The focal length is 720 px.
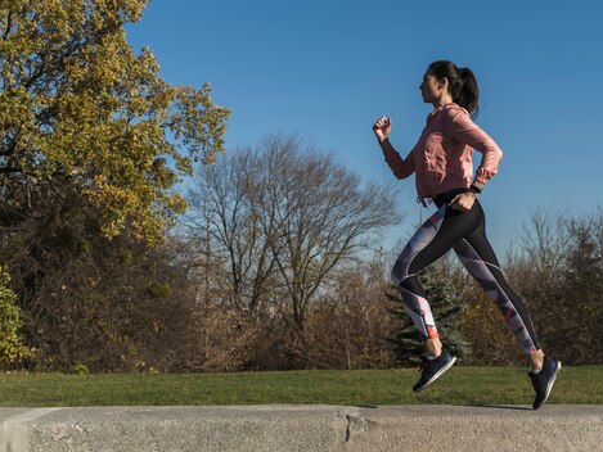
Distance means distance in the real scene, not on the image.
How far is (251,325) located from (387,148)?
2286 cm

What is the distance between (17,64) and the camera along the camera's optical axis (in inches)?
689

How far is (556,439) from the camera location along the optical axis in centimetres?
315

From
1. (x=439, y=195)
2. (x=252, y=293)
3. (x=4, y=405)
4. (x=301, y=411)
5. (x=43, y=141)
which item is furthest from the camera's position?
(x=252, y=293)

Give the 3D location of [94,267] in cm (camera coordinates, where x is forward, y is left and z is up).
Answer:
(2039, 584, -118)

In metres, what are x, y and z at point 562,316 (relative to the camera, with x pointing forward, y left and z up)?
(21.51, -7.76, -2.69)

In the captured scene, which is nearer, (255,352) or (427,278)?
(427,278)

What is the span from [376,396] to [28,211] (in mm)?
16390

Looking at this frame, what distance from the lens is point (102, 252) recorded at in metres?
20.8

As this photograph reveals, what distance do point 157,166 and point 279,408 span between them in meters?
16.1

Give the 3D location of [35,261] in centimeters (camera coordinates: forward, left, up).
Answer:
(1957, 721, -96)

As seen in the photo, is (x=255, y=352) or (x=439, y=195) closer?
(x=439, y=195)

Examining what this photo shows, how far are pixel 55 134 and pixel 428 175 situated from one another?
46.4 feet

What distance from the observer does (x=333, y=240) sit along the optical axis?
107 feet

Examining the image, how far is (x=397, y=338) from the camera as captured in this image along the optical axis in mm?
19101

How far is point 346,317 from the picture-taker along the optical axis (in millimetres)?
24332

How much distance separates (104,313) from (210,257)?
468 inches

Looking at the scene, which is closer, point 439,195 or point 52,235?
point 439,195

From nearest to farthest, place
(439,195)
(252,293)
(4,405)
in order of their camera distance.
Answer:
(439,195) → (4,405) → (252,293)

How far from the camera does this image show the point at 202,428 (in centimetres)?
315

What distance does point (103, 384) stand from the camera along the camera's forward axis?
326 inches

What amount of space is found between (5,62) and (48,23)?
146cm

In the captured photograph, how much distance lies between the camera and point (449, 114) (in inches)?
155
